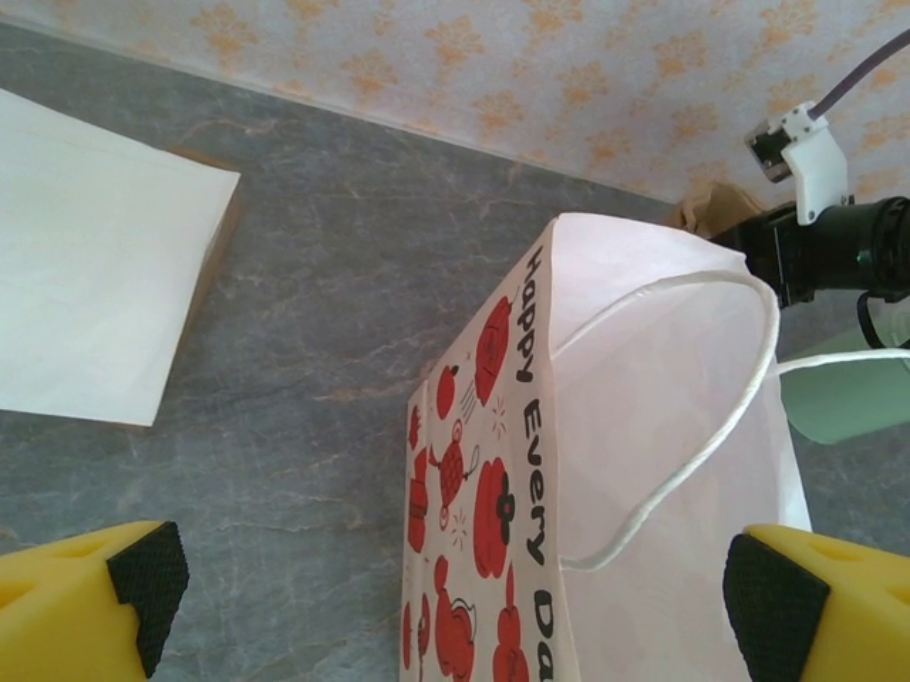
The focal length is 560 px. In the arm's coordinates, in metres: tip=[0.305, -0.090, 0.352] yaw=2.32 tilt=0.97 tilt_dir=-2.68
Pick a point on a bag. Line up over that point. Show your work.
Bag: pixel (626, 425)
Going straight down, the gripper lands at: (273, 603)
Gap right in the image ≈ 0.195 m
Gap up in the image ≈ 0.103 m
Image right, in the arm's axes = (cos(yaw), sin(yaw)) = (cos(2.32), sin(2.32)) = (-0.681, 0.732)
Image up, in the arm's axes = (-sin(yaw), cos(yaw)) = (-0.732, -0.681)
Move = gap right × image right + gap up × image up = 0.195 × (-0.681, 0.732) + 0.103 × (-0.732, -0.681) = (-0.208, 0.073) m
Goal = tip + move = (0.305, -0.090) + (-0.208, 0.073) = (0.097, -0.017) m
Distance to move = √((-0.208)² + 0.073²) = 0.220 m
Lined up before moving (within 0.02 m)? 0.220 ≥ 0.02, so no
